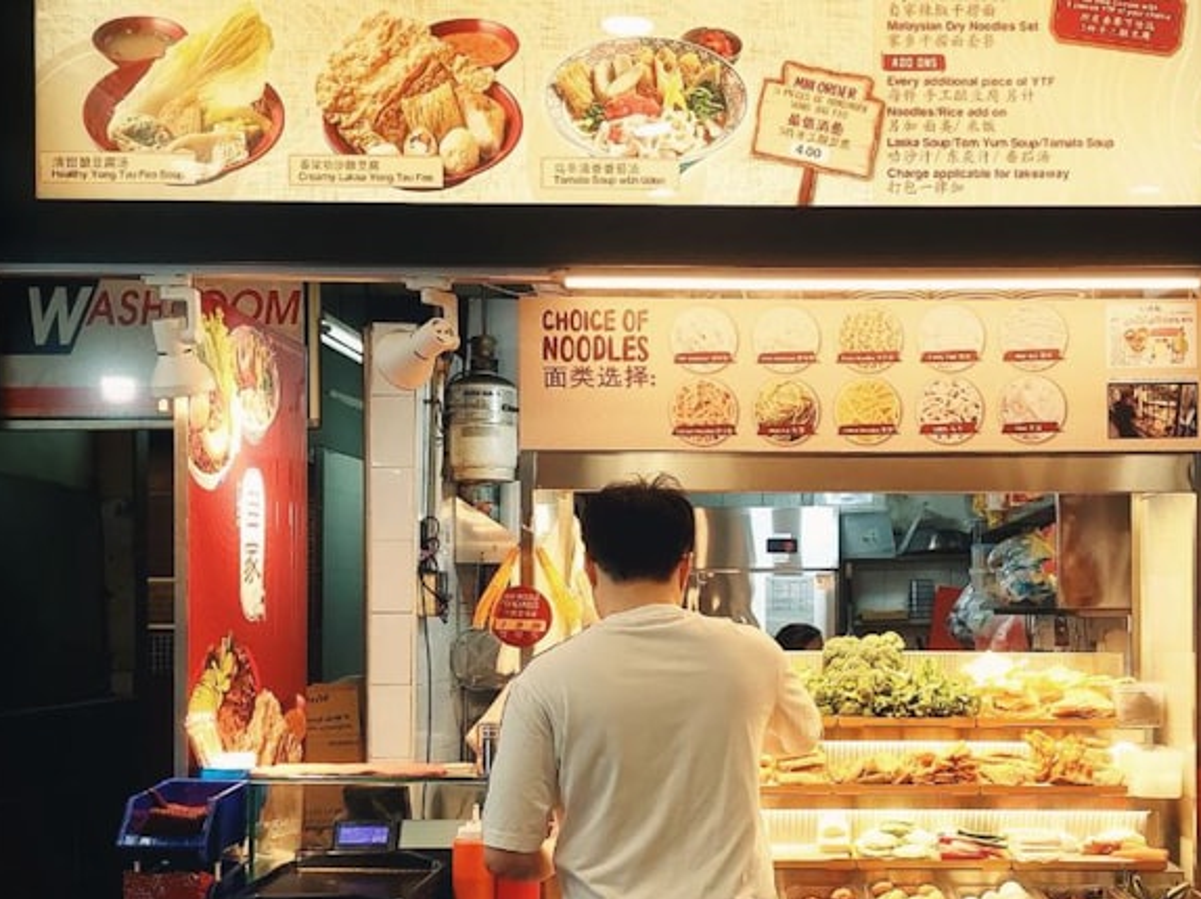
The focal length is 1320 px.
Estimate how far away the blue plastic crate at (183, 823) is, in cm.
383.6
